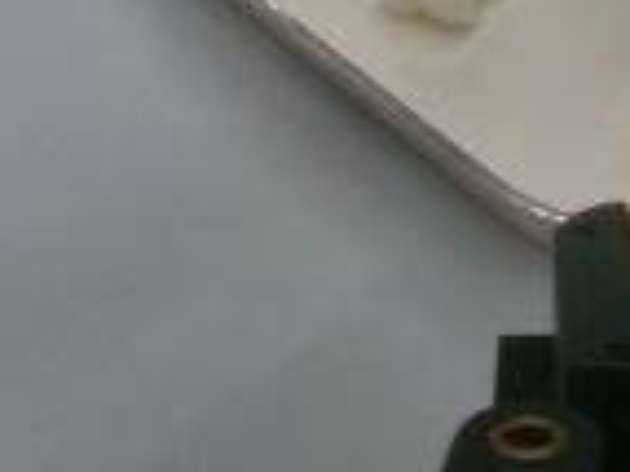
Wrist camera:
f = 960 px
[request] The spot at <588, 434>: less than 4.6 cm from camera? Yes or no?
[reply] no
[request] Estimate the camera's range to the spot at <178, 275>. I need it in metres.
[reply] I'd estimate 0.169 m.
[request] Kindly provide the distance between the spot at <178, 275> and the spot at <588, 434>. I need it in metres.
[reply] The distance is about 0.111 m.
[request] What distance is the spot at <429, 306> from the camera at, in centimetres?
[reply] Roughly 16.1 cm from the viewpoint.
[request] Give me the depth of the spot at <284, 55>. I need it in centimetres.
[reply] The depth is 19.9 cm.
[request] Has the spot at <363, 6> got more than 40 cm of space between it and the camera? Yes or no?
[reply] no
